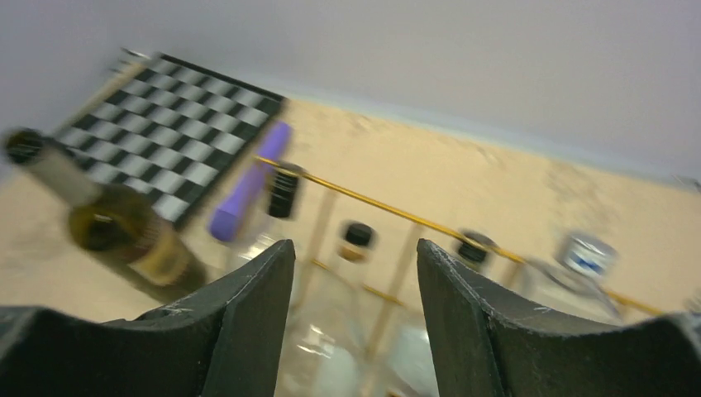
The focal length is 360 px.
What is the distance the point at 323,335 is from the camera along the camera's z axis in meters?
0.31

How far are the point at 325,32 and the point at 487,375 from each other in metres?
0.62

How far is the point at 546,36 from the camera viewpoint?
490 millimetres

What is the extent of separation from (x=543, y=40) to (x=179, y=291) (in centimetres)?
58.6

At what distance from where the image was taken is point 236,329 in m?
0.08

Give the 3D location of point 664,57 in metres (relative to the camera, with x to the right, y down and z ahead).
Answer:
(0.402, -0.191, 0.464)

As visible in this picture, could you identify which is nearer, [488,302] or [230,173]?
[488,302]

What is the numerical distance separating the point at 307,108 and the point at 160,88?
0.928 ft

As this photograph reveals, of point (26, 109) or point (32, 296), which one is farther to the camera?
point (26, 109)

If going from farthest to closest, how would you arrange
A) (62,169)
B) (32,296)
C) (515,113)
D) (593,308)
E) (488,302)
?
(515,113), (32,296), (62,169), (593,308), (488,302)

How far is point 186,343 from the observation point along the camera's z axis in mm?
60

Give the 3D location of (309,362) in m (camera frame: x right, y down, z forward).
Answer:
(-0.042, 0.139, 0.312)

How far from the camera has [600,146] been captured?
59.9 cm

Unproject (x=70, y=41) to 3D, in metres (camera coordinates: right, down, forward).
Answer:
(-0.554, -0.313, 0.686)

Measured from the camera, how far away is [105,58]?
0.76m

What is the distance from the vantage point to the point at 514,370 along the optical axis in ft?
0.21

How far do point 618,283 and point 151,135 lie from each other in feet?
2.52

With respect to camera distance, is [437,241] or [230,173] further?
[230,173]

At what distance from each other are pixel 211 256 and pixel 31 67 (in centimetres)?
50.5

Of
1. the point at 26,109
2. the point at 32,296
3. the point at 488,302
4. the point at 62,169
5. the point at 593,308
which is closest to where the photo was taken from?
the point at 488,302

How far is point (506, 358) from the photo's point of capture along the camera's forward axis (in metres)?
0.07

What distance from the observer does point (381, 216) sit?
555mm

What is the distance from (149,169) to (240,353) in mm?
590
